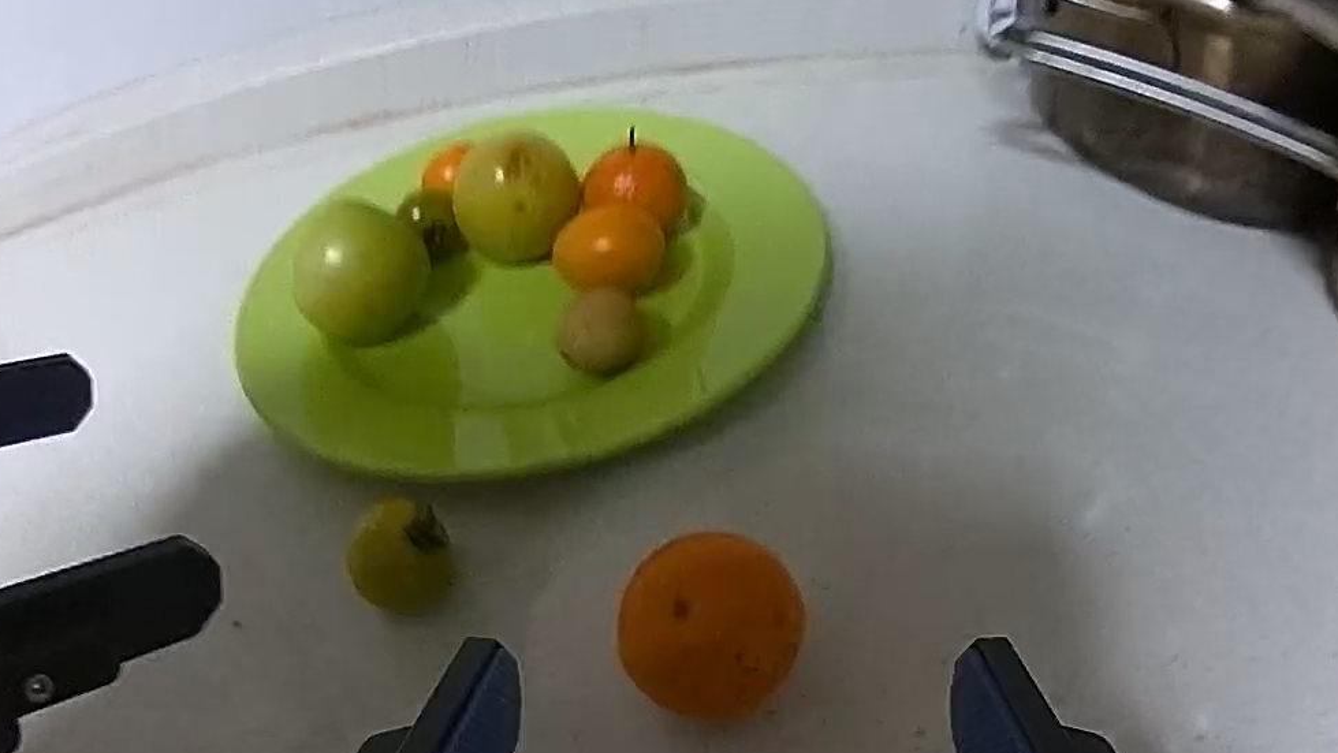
The orange near (x=711, y=621): how wide in centimetres? 4.0 centimeters.
checking depth order, the plate near (x=476, y=392) or the small fruit near (x=399, y=566) nearer the camera? The small fruit.
What's the depth to the orange near (x=711, y=621) in centimetres? 17.0 centimeters.
How far off is the plate near (x=476, y=392) from the orange near (x=711, y=621) in centimetres? 13.0 centimeters.
